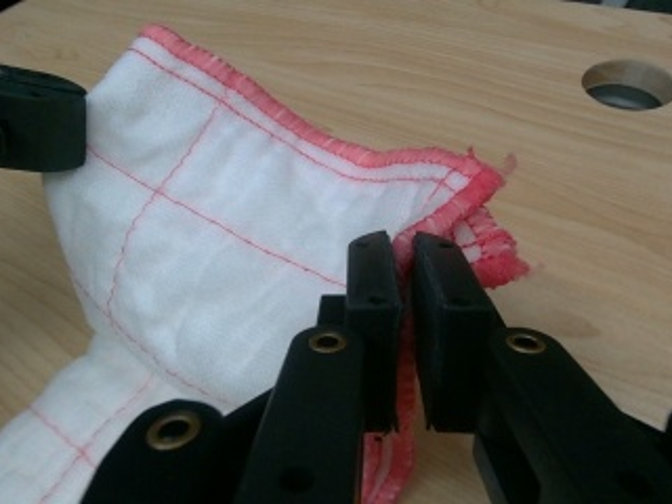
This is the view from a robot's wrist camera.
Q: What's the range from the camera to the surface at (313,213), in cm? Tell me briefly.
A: Depth: 12.2 centimetres.
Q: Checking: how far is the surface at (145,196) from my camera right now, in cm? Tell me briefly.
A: Roughly 13.2 centimetres from the viewpoint.
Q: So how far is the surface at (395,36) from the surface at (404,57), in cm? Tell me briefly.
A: Estimated: 2.9 centimetres.
